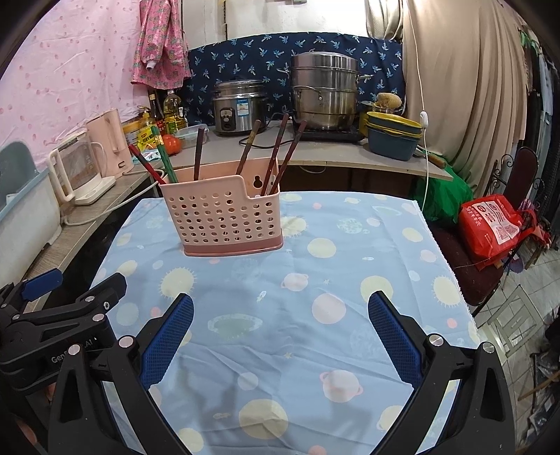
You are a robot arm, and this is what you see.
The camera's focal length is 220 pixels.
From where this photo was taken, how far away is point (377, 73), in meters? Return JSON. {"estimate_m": 0.793}
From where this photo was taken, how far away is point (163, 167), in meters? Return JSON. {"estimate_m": 0.670}
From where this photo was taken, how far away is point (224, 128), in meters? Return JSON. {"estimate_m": 0.854}
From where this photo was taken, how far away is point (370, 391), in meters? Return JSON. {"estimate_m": 0.187}
